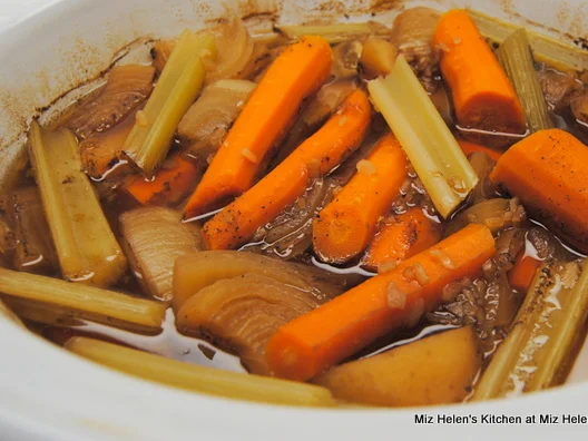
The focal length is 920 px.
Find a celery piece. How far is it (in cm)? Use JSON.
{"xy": [201, 376], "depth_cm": 28.3}
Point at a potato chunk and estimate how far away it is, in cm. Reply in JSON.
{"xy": [411, 373], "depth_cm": 29.3}
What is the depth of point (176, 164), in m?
0.385
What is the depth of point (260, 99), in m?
0.383
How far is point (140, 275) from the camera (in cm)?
33.8
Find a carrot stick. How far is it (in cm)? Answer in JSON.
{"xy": [378, 306], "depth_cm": 30.9}
